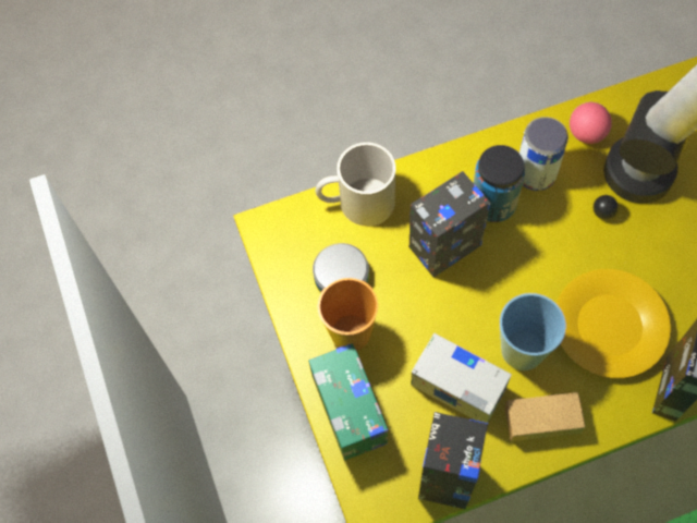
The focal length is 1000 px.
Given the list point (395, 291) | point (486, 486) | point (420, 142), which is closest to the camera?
point (486, 486)

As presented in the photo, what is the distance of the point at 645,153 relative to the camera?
1461 millimetres

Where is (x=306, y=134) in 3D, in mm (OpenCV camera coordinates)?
(-106, -322, 2547)

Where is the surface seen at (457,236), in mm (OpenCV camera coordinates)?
(159, -36, 1456)

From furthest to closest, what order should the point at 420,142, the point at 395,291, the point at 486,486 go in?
the point at 420,142 → the point at 395,291 → the point at 486,486

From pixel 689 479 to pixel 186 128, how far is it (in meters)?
1.472

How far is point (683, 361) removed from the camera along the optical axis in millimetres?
1322

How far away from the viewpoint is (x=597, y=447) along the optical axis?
1422 mm

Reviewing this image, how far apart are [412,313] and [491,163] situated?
0.254 meters

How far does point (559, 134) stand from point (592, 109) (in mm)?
119

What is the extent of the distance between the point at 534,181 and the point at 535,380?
317mm

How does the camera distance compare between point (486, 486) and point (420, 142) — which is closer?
point (486, 486)

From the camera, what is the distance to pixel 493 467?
1.416 meters

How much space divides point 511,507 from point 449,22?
50.57 inches

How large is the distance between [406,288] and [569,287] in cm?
24.6

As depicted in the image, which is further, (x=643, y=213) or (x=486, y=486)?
(x=643, y=213)

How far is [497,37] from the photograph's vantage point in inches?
104.32

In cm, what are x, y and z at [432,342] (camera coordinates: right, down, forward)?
(12.1, 11.6, 142.9)

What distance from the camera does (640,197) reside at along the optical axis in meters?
1.555

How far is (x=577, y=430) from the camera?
1.414 m

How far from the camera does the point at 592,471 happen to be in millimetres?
2175

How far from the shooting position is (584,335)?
4.880ft
